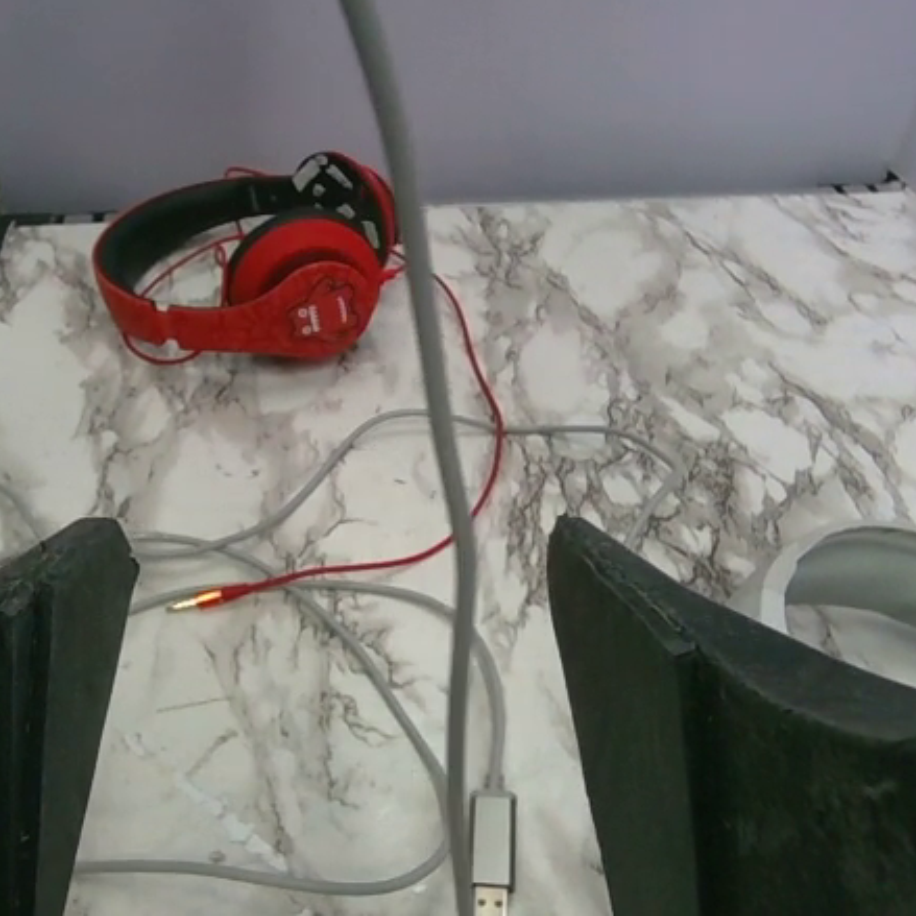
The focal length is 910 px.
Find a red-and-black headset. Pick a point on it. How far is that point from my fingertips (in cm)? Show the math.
Where the fingertips would meet: pixel (334, 536), depth ≈ 14.9 cm
Red-and-black headset: pixel (307, 263), depth ≈ 49.4 cm
Forward = object depth - fingertip depth = 49.4 - 14.9 = 34.5 cm
Right of the fingertips ≈ -2.7 cm
Down from the fingertips ≈ -10.4 cm
Distance = √(forward² + right² + down²) = √(34.5² + (-2.7)² + (-10.4)²) = 36.1 cm
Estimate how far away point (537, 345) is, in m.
0.564
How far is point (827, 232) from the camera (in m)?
0.673
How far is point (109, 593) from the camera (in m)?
0.137
